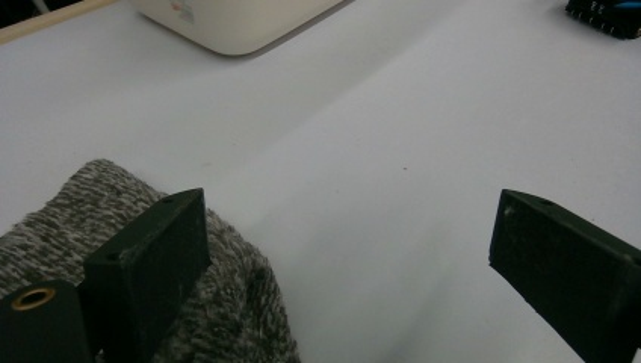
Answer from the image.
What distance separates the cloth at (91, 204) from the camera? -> 137 millimeters
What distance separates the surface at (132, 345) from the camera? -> 62 millimeters
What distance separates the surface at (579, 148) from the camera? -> 204 millimeters
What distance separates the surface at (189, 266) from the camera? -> 83 millimeters
